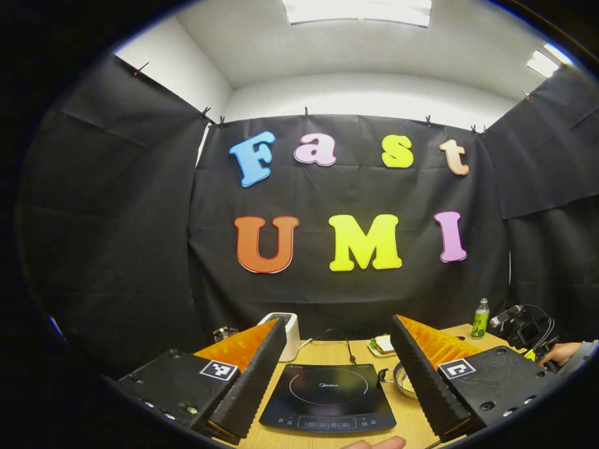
Camera distance of point column 215, row 161? 1141 mm.
What is the distance between point column 480, row 116 and point column 360, row 209, measured point to point? 1483 mm.
From where this photo was taken, how far away is point column 224, row 234? 993 mm.
camera to point column 493, row 299 distance pls 597 mm.
Give an estimate of the distance between point column 385, row 268 and point column 215, row 161. 1150 mm.
I'd like the distance from the camera to point column 411, row 192. 911 mm.
Depth estimate for point column 480, row 116, please. 978 mm.
camera to point column 385, row 268 distance pls 858 mm.
